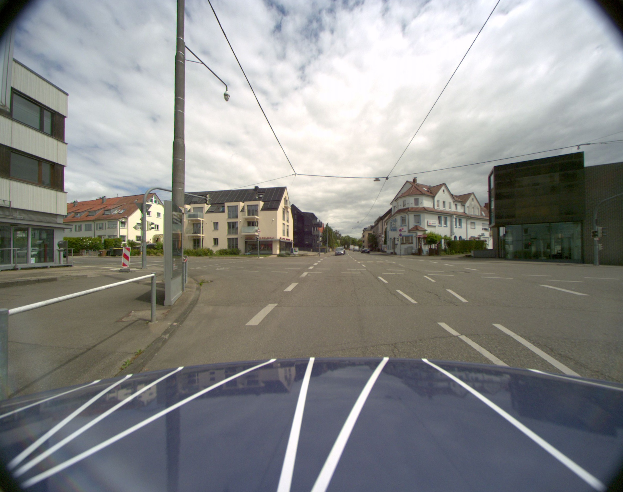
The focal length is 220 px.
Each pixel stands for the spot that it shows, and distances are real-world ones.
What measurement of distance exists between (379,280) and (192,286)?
778cm

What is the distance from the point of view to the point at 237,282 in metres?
9.87

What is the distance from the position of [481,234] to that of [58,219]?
59.0 m

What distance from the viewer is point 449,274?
448 inches

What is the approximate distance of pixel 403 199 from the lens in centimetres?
3842

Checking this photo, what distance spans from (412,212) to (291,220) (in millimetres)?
22598

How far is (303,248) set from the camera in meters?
52.4

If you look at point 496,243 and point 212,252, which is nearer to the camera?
point 496,243

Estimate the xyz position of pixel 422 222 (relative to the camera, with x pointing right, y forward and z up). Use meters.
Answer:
(18.34, 36.56, 4.33)

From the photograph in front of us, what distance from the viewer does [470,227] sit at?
4307cm

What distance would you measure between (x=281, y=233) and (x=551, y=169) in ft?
109

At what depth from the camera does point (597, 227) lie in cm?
1934

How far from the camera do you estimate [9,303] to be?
18.7 feet

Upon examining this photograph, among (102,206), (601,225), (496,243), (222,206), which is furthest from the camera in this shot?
(102,206)

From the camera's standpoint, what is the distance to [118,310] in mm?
5488

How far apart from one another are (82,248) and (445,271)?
53.7 metres

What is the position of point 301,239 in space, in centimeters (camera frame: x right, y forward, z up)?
(-286, 5369, 229)

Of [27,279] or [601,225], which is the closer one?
[27,279]

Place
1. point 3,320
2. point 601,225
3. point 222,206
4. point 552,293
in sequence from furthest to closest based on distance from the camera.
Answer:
point 222,206 → point 601,225 → point 552,293 → point 3,320

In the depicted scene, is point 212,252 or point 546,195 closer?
point 546,195

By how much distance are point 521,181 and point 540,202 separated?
261 centimetres

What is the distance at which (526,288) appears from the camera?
7.80 metres

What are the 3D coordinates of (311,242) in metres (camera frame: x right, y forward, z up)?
(-0.19, 53.29, 1.51)
